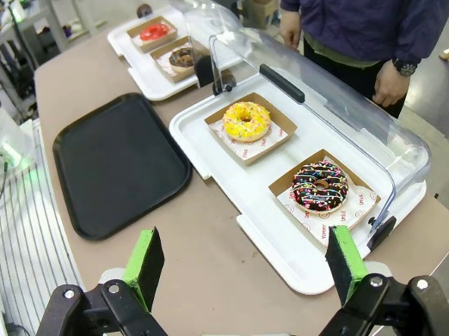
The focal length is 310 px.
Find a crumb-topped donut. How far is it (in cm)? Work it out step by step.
Position in the image: (248, 121)
Opposite edges: (223, 122), (270, 122)
Apparent size = 270 − 223 = 47 px
True size ≈ 9.2 cm
Depth = focal length × true size ÷ apparent size = 310 × 9.2 ÷ 47 = 60.7 cm
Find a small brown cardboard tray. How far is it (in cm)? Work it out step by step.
Position in the image: (248, 151)
Opposite edges: (223, 144), (277, 109)
Apparent size = √((277 − 223)² + (144 − 109)²) = 64 px
True size ≈ 13.1 cm
Depth = focal length × true size ÷ apparent size = 310 × 13.1 ÷ 64 = 63.5 cm
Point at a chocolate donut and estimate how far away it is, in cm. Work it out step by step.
Position in the image: (320, 183)
Opposite edges: (292, 186), (347, 186)
Apparent size = 347 − 292 = 55 px
True size ≈ 9.1 cm
Depth = focal length × true size ÷ apparent size = 310 × 9.1 ÷ 55 = 51.3 cm
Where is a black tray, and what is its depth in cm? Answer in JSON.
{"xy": [121, 164], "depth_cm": 59.6}
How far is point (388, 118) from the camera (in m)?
0.42
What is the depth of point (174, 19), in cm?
97.1
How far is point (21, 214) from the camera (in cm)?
66.9
